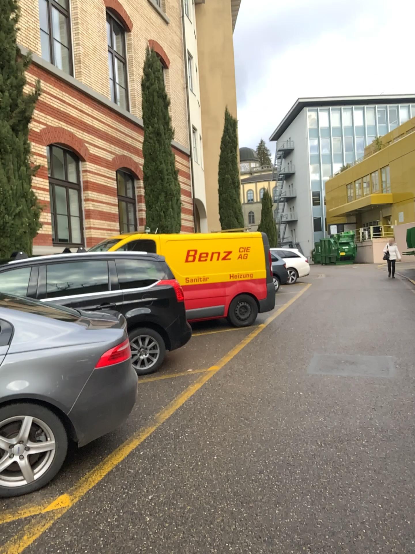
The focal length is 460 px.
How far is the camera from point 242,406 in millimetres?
4312

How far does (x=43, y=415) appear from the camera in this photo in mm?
3182

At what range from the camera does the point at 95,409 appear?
337cm

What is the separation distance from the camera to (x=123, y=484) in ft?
10.1

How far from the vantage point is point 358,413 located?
4.05m

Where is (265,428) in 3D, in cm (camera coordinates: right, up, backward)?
(49, -131, -385)

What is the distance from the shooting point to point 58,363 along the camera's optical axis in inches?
126

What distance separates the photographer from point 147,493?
2.95 metres

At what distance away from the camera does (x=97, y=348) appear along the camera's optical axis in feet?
11.2

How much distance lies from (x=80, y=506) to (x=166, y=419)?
4.43 ft

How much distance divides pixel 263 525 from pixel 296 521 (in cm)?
19

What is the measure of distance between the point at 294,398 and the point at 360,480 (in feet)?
4.66

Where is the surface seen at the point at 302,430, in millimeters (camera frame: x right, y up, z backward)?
(784, -1302, -3779)

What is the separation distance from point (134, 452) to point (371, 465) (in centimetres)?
173

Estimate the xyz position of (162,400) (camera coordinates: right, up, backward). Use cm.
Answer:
(-44, -129, -461)

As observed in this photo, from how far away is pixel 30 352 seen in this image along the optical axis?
3.13 meters
